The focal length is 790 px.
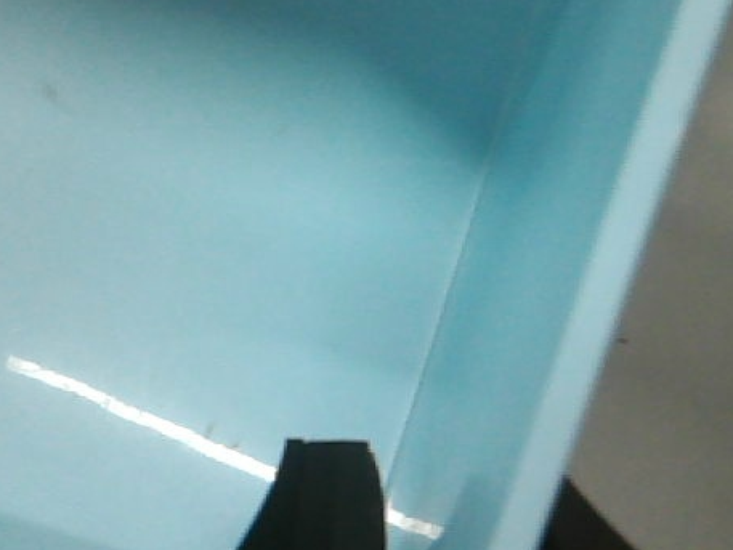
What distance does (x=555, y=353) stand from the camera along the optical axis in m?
0.08

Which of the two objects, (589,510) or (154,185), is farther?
(154,185)

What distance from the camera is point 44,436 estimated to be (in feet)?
0.63

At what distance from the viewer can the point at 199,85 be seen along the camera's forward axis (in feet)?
0.62

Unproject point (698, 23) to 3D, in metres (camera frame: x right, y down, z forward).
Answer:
(0.031, -0.023, 0.072)

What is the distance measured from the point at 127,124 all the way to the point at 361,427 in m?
0.09

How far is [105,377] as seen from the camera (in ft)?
0.63

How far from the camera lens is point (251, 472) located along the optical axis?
19.5 centimetres

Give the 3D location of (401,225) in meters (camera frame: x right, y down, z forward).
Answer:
(0.008, -0.012, 0.188)

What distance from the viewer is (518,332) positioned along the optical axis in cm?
10.0

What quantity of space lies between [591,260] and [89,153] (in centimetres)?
14.4

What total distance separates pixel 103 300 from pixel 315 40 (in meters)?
0.08

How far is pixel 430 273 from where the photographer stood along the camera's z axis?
189 millimetres

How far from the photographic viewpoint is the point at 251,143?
0.616 ft

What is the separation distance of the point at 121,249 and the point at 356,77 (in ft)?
0.22

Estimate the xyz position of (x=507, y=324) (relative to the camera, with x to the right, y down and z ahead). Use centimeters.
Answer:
(2.0, 0.7, 11.0)

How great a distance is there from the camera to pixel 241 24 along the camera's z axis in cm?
18.6

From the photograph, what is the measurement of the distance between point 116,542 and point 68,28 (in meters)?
0.12

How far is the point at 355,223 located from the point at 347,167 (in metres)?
0.01

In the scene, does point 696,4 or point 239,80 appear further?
point 239,80

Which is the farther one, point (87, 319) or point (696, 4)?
point (87, 319)
